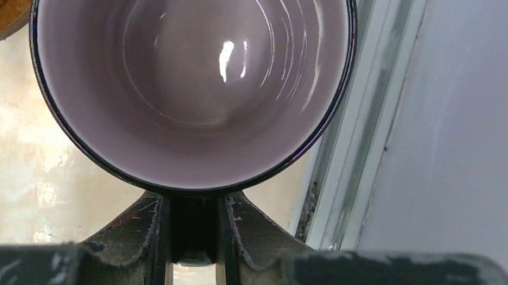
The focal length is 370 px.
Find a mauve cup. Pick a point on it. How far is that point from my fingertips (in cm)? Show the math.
Where the fingertips would meet: pixel (197, 181), depth ≈ 14.9 cm
Mauve cup: pixel (192, 37), depth ≈ 13.7 cm
Ahead = object depth - fingertip depth = 13.7 - 14.9 = -1.2 cm
Right of the fingertips ≈ -0.1 cm
Down from the fingertips ≈ -5.4 cm
Straight-line distance = √(ahead² + right² + down²) = √((-1.2)² + (-0.1)² + (-5.4)²) = 5.5 cm
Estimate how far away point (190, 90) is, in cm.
14.0
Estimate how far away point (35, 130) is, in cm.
20.1
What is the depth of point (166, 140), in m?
0.129
